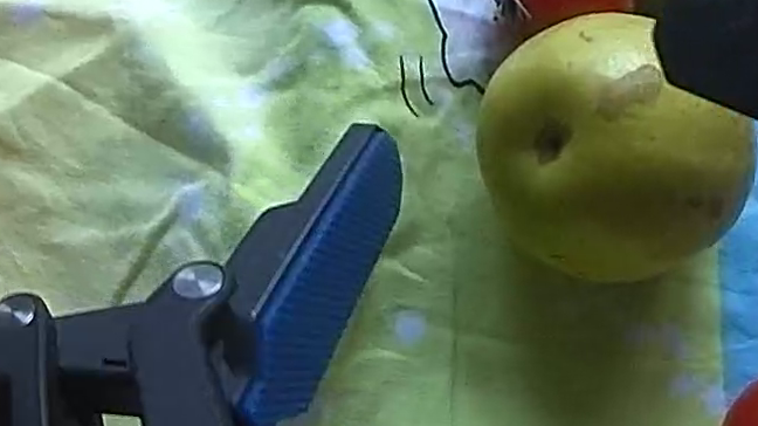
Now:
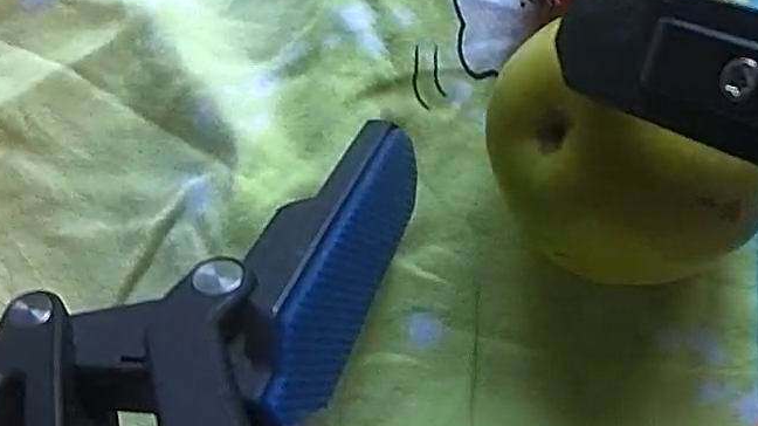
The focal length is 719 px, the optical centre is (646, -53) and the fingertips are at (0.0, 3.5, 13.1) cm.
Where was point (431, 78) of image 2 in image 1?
[417, 87]
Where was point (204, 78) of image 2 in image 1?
[194, 90]
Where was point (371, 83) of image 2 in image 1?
[358, 93]
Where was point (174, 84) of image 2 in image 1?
[165, 96]
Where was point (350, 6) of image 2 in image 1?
[333, 22]
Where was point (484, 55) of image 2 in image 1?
[465, 65]
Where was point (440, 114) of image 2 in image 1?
[427, 121]
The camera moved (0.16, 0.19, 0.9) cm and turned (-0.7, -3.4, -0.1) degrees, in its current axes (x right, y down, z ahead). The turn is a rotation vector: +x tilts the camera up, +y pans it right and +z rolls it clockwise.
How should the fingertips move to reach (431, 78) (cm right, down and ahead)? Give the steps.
Match in image 1: (417, 87)
Lens distortion: too large to triangulate
Depth by eye ≈ 12.9 cm
Right of the camera ≈ -4.0 cm
Down from the camera ≈ 2.5 cm
From the fingertips = (right, down, depth) − fingertips = (-4.0, 2.5, 12.9) − (0.0, 3.5, 13.1) = (-4.0, -1.0, -0.2) cm
Between the fingers? maybe
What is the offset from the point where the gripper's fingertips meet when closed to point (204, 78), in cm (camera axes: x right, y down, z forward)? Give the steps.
Match in image 1: (194, 90)
Lens distortion: too large to triangulate
Depth by eye ≈ 11.3 cm
Right of the camera ≈ -8.2 cm
Down from the camera ≈ 2.4 cm
From the fingertips = (right, down, depth) − fingertips = (-8.2, 2.4, 11.3) − (0.0, 3.5, 13.1) = (-8.2, -1.1, -1.8) cm
Between the fingers? no
